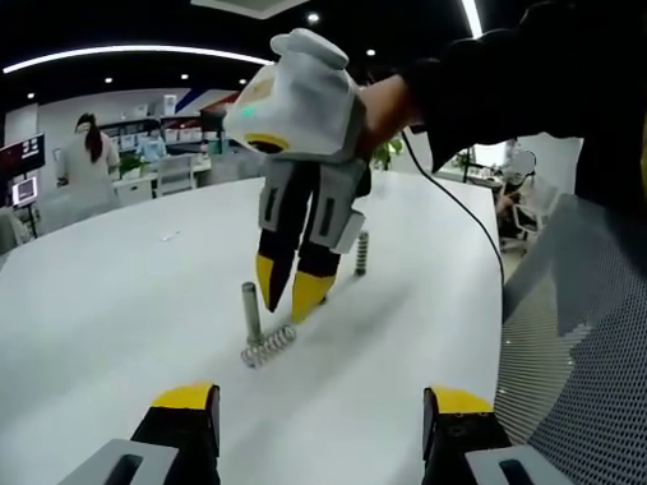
Measured from the camera, the point at (292,451) is 12.5 cm away.
In this image, the depth of the point at (147,172) is roughly 280.1 cm.
The camera's distance to the point at (259,253) comes out to 21.9 cm.
Along the camera's viewing axis, the point at (398,189) is 114.8 cm out.
